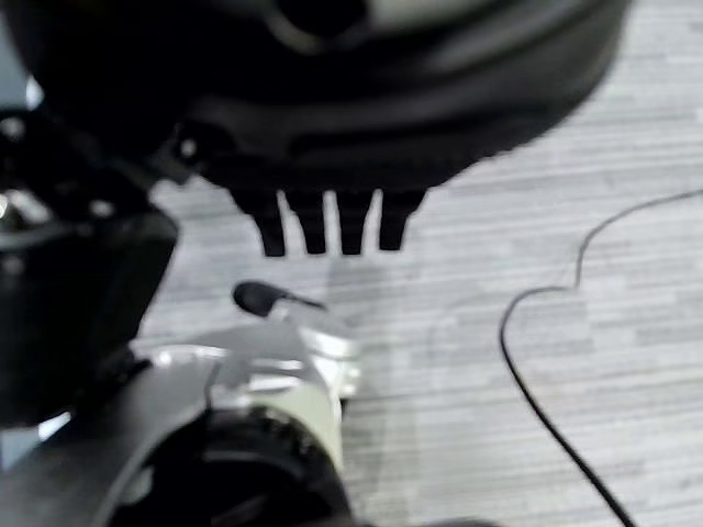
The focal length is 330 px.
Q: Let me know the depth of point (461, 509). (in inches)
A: 23.8 inches, roughly.
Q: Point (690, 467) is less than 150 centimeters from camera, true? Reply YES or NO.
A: YES
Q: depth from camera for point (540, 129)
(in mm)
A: 52 millimeters, roughly.
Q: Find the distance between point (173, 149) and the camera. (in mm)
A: Roughly 73 millimeters from the viewpoint.
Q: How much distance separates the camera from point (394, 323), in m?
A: 0.651 meters or so.
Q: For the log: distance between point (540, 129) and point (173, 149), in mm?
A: Around 72 millimeters.
